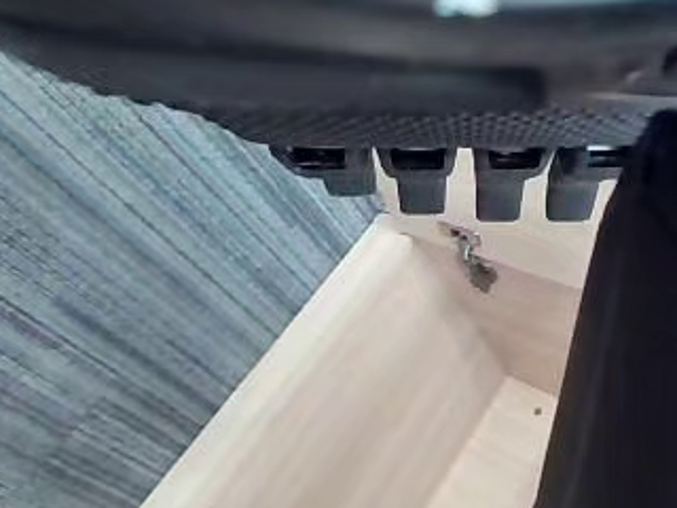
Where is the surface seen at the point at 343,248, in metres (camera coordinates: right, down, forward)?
(0.008, -0.005, 0.789)

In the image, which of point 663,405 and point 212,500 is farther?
point 212,500

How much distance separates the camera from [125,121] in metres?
0.592

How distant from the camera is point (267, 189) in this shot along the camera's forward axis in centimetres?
69.7

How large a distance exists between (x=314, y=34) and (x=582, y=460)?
0.045 m

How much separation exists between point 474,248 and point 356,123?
68.4 cm

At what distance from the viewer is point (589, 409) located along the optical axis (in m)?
0.058

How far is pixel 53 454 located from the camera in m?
0.639

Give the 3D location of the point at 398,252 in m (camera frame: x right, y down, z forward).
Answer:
(0.072, 0.001, 0.760)

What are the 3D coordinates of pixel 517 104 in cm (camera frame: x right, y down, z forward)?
(1.7, -1.5, 6.0)

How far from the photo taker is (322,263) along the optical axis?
2.545 feet

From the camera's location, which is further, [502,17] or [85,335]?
[85,335]

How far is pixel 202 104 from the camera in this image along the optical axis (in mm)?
68

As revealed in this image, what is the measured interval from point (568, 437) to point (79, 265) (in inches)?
23.26

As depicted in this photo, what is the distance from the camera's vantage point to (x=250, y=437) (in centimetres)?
71.4

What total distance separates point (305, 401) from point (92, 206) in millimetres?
308

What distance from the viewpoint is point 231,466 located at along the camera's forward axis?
71.1 cm

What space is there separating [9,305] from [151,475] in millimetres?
239

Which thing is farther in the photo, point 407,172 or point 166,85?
point 407,172

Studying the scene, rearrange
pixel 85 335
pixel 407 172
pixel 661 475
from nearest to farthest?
pixel 661 475 → pixel 407 172 → pixel 85 335

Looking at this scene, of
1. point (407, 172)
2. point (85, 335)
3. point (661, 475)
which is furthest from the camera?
point (85, 335)

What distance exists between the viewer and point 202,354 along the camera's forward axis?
707mm
